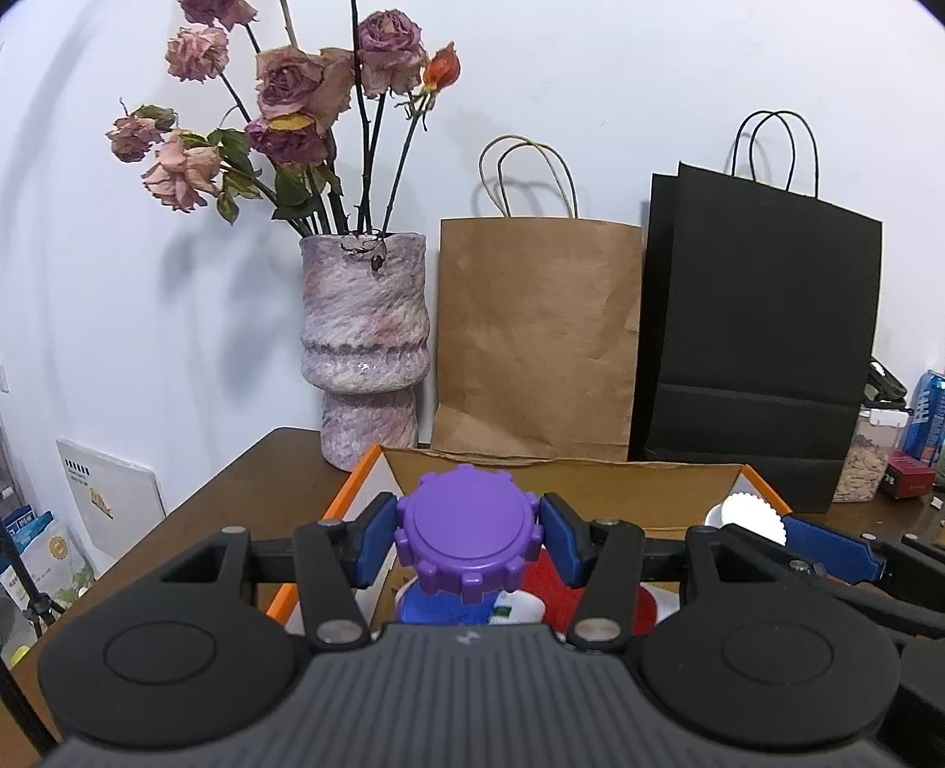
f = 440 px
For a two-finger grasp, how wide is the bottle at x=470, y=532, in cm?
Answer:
5 centimetres.
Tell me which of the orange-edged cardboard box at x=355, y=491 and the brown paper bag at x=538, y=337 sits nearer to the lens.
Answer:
The orange-edged cardboard box.
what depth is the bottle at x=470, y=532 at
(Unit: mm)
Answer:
136 millimetres.
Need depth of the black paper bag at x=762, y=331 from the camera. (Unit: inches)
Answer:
13 inches.
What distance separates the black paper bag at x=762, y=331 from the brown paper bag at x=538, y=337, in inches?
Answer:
9 inches.
